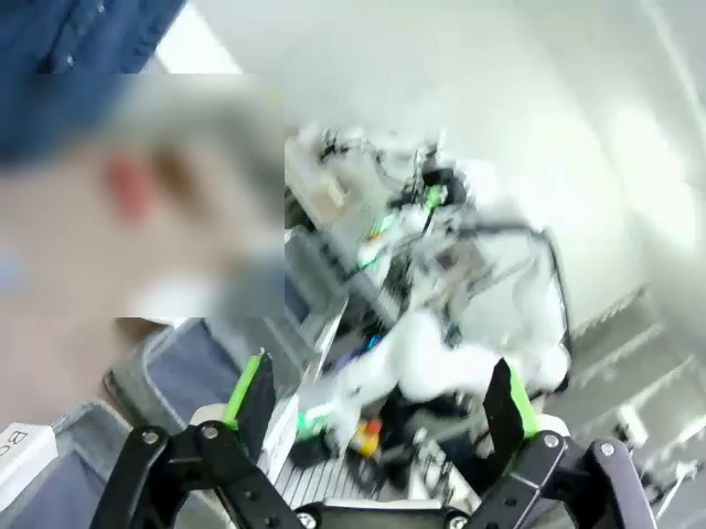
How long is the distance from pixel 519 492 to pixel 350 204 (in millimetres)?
2308

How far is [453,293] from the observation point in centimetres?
271.0

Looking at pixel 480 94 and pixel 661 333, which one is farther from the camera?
pixel 661 333

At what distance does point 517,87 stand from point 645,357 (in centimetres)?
254.6

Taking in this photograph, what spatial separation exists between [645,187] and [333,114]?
2447 mm

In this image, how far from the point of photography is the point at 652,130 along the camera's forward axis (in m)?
2.240

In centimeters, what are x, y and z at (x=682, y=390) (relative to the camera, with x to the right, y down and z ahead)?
(278.0, 101.7, 245.5)

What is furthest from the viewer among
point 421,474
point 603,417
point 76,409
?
point 603,417

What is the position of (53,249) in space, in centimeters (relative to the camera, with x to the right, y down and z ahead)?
(-43.4, -3.0, 46.4)

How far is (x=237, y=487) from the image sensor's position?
8.0 cm

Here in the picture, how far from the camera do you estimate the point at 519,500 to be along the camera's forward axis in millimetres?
74

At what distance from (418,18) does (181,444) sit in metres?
2.757

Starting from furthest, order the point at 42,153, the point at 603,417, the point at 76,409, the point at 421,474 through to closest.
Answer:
the point at 603,417 > the point at 421,474 > the point at 42,153 > the point at 76,409

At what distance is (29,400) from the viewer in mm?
337

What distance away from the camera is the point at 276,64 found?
2.456 meters

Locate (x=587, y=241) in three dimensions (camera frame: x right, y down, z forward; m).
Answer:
(1.850, -0.228, 2.803)

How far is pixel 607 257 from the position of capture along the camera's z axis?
283.1 centimetres

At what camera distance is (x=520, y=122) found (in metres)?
2.478

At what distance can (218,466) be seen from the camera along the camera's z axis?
0.280 feet

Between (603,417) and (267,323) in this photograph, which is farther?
(603,417)

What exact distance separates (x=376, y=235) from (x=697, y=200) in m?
2.649

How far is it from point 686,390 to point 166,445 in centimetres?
382.6
